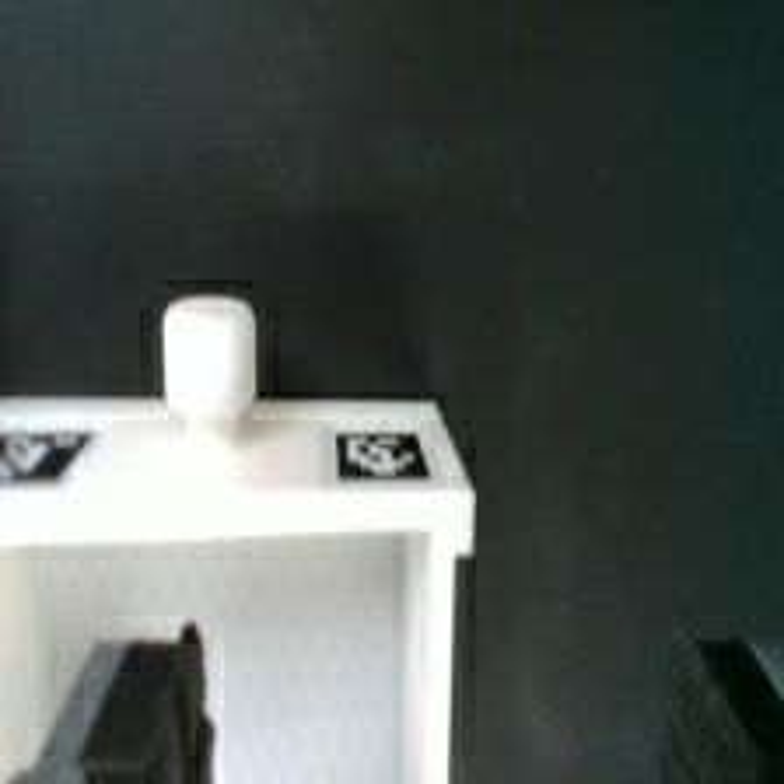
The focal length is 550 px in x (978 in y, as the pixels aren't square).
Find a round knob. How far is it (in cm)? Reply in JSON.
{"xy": [208, 341], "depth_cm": 11.8}
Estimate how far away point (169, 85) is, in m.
0.138
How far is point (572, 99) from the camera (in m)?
0.151
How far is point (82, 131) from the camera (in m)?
0.137
